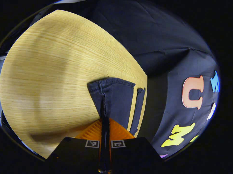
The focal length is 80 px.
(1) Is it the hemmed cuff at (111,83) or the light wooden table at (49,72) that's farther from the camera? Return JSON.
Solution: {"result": "hemmed cuff"}
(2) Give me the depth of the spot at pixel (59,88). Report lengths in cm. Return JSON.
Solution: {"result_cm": 7.4}
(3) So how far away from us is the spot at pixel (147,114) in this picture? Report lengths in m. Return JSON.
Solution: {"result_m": 0.600}
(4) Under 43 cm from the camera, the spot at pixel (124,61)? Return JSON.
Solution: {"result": true}
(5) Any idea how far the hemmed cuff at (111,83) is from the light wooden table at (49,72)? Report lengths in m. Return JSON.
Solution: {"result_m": 0.113}
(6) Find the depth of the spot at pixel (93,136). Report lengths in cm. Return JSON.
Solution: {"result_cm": 7.6}
